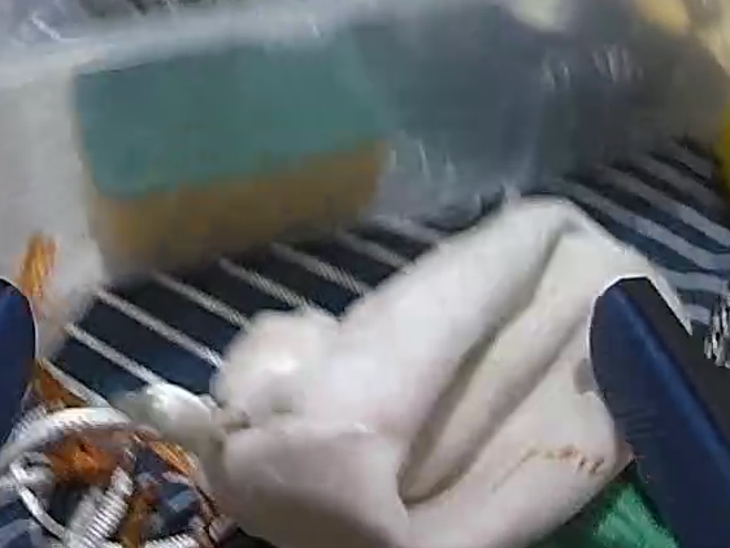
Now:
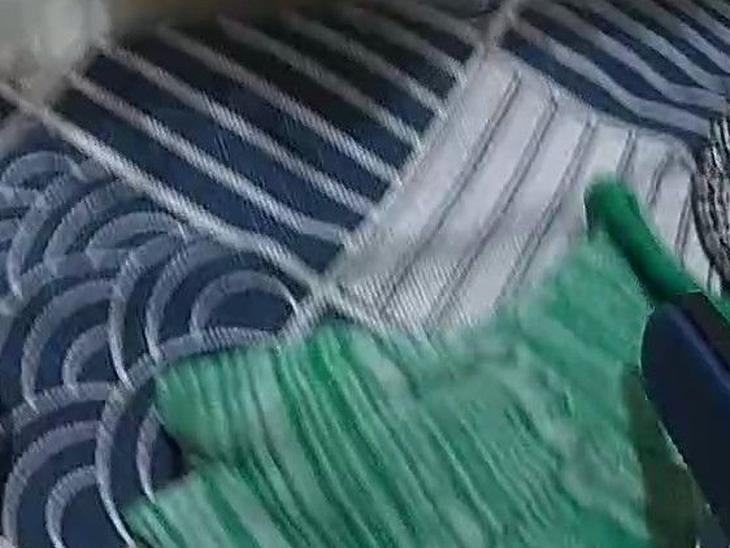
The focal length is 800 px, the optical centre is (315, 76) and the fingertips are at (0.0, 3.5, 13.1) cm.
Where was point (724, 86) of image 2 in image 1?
[721, 264]
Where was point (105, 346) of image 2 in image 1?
out of view
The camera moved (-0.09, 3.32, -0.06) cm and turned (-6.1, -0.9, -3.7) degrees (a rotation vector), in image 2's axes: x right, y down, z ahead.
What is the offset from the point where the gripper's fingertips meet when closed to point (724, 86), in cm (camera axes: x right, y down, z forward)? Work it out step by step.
Match in image 1: (721, 264)
Lens distortion: too large to triangulate
Estimated depth ≈ 19.1 cm
Right of the camera ≈ 10.8 cm
Down from the camera ≈ 0.3 cm
Offset = (right, down, depth) − fingertips = (10.8, 0.3, 19.1) − (0.0, 3.5, 13.1) = (10.8, -3.2, 6.0) cm
Between the fingers? no
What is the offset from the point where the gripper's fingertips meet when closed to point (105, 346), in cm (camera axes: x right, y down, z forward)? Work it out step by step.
Match in image 1: out of view, so can't triangulate
Estimated depth ≈ 13.3 cm
Right of the camera ≈ -3.7 cm
Down from the camera ≈ 4.8 cm
Offset = (right, down, depth) − fingertips = (-3.7, 4.8, 13.3) − (0.0, 3.5, 13.1) = (-3.7, 1.3, 0.2) cm
Between the fingers? maybe
